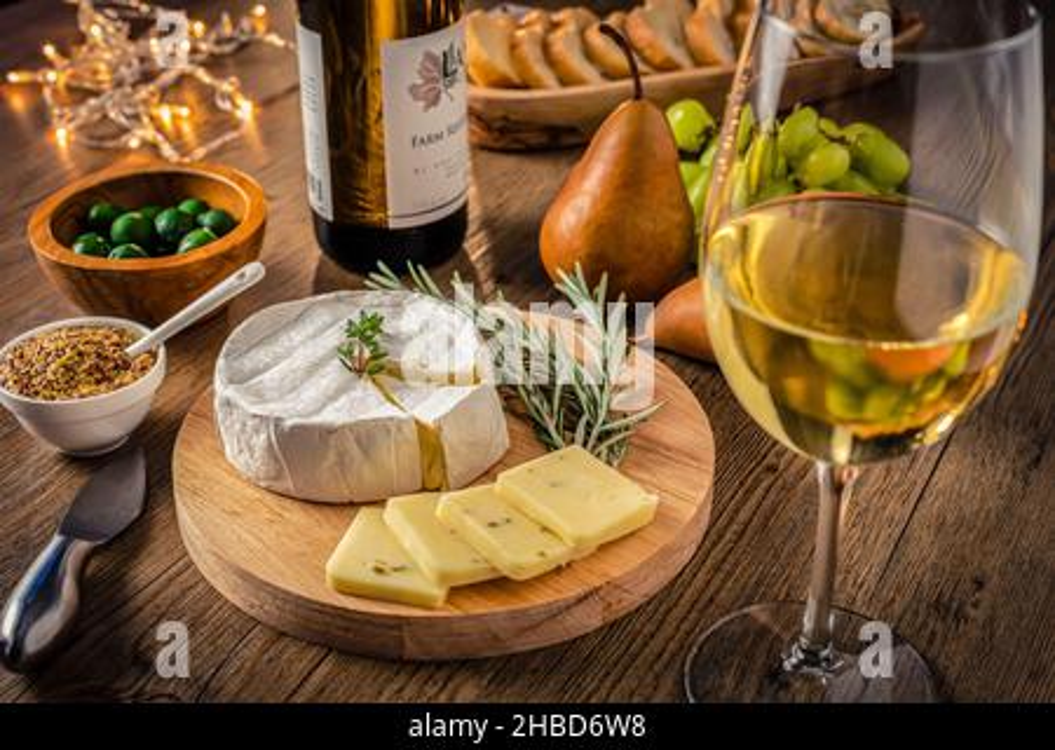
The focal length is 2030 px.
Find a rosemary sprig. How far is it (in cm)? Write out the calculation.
Location: (547, 350)
Edges: (378, 263), (638, 425)
Size in the image = √((638 - 378)² + (425 - 263)²) = 306 px
Physical size ≈ 12.9 cm
Depth = focal length · physical size / size in the image = 2030 · 12.9 / 306 = 85.6 cm
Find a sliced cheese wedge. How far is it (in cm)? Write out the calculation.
Location: (577, 498)
Edges: (500, 476), (652, 516)
Size in the image = √((652 - 500)² + (516 - 476)²) = 157 px
Physical size ≈ 6.0 cm
Depth = focal length · physical size / size in the image = 2030 · 6.0 / 157 = 77.6 cm
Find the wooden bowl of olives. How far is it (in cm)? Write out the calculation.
Location: (148, 235)
Edges: (38, 256), (266, 214)
Size in the image = √((266 - 38)² + (256 - 214)²) = 232 px
Physical size ≈ 10.6 cm
Depth = focal length · physical size / size in the image = 2030 · 10.6 / 232 = 92.8 cm
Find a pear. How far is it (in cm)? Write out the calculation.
Location: (624, 205)
Edges: (615, 294), (622, 36)
Size in the image = √((622 - 615)² + (294 - 36)²) = 258 px
Physical size ≈ 11.7 cm
Depth = focal length · physical size / size in the image = 2030 · 11.7 / 258 = 92.1 cm
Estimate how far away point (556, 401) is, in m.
0.833
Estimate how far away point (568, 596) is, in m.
0.750
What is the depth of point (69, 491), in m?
0.829
